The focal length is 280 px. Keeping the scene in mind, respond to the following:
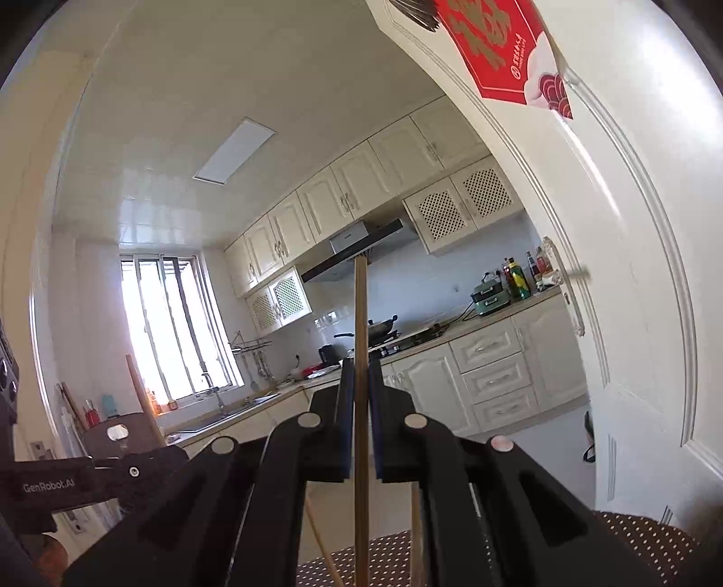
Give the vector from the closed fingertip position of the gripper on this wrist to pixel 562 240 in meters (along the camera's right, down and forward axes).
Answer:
(0.411, -0.152, 0.331)

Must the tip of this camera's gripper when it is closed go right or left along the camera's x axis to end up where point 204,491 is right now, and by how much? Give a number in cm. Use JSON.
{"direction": "left", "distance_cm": 4.0}

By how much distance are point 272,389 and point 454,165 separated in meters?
2.367

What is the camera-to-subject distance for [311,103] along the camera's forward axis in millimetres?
1349

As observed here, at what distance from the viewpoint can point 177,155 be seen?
1.244m

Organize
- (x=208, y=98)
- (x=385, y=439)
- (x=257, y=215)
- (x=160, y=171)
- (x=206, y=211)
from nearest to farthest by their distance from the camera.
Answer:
(x=385, y=439) → (x=208, y=98) → (x=160, y=171) → (x=206, y=211) → (x=257, y=215)

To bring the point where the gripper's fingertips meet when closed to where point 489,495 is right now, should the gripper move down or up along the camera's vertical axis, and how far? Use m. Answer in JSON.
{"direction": "down", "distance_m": 0.020}

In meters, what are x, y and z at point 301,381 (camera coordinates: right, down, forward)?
(-0.524, 0.745, 2.337)

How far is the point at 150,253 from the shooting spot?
1.963 m

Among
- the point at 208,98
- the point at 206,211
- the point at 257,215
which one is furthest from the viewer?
the point at 257,215

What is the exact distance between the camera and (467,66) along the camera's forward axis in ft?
1.357

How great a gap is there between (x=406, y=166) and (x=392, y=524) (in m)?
2.153

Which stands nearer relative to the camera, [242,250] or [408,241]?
[408,241]

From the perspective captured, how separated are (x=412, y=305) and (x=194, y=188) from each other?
185.8 centimetres

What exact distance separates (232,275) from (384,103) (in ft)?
6.783

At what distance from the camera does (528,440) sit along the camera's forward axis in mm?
1242

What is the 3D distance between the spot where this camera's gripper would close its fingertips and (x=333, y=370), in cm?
214.8

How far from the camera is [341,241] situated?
6.758ft

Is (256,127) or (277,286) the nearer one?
(256,127)

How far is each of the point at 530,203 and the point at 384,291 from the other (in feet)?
5.742

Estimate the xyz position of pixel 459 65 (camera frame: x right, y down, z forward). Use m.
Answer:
(0.223, -0.525, 0.446)

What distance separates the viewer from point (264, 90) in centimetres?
111.6

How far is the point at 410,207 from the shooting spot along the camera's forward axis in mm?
1867

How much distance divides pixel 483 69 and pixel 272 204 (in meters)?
2.194

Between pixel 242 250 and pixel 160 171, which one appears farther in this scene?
pixel 242 250

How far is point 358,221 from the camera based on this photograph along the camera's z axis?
6.505ft

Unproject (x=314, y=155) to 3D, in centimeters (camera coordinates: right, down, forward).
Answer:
(-34.8, -103.9, 185.8)
